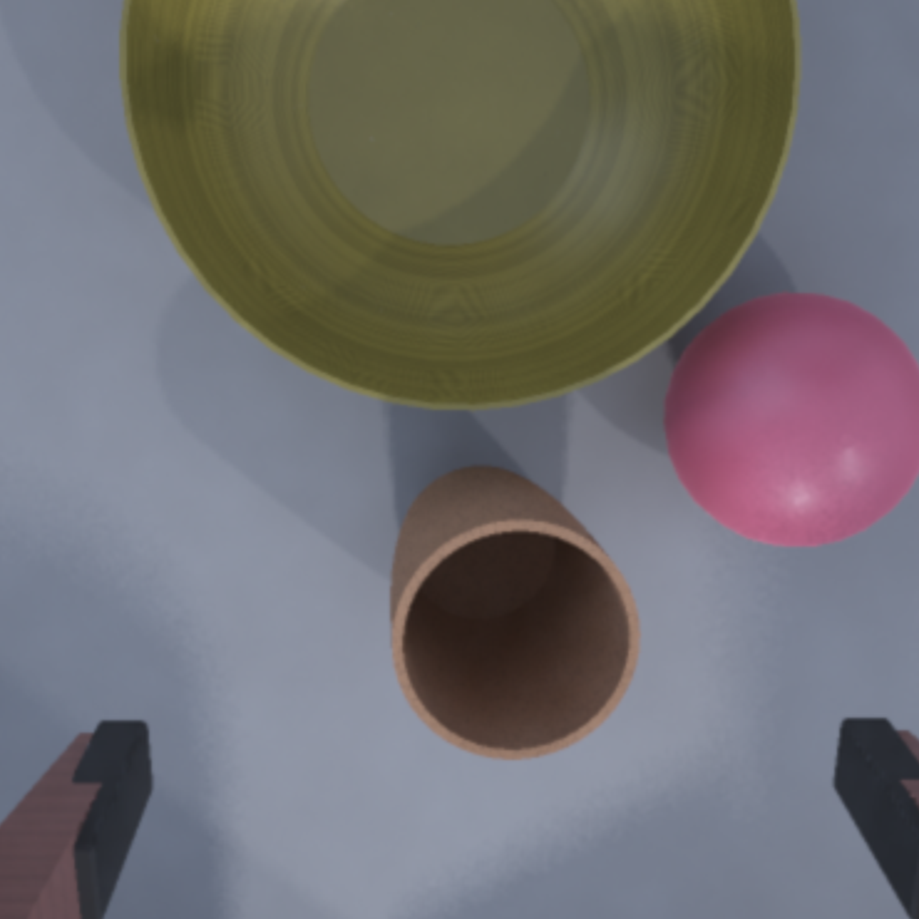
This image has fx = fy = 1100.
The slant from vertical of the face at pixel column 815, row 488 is 67 degrees.
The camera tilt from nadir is 12 degrees.
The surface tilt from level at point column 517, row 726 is 90 degrees.
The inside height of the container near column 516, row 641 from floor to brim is 7.8 centimeters.
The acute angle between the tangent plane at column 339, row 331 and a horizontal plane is 56 degrees.
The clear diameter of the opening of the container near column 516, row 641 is 5.1 centimeters.
